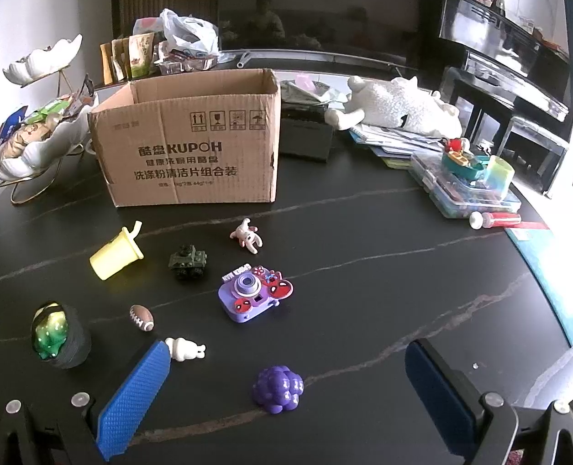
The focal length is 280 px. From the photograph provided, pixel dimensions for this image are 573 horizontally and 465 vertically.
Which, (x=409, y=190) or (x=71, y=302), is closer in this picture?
(x=71, y=302)

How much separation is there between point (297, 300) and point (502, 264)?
0.31 m

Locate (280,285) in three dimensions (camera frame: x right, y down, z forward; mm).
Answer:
(-6, 49, 256)

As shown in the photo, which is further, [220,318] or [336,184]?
[336,184]

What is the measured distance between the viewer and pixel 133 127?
27.2 cm

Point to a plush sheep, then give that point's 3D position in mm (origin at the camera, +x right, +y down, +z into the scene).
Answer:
(396,104), at (217, -260, 492)

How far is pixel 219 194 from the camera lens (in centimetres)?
35.5

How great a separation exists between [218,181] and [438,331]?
0.31m

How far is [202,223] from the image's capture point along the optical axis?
1.118 ft

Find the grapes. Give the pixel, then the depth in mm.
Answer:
(278, 388), 179 mm

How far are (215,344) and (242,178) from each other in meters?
0.20

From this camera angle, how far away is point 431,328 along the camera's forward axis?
9.72 inches

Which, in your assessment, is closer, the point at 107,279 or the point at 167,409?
the point at 167,409

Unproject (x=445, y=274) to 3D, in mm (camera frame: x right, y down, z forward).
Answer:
(193, 48, 299)

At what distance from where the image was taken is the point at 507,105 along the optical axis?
123.8 cm

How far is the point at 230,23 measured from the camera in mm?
1268

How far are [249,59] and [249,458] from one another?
5.526ft

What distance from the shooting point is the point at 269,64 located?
1.34 m

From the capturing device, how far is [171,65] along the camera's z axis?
117.8 cm
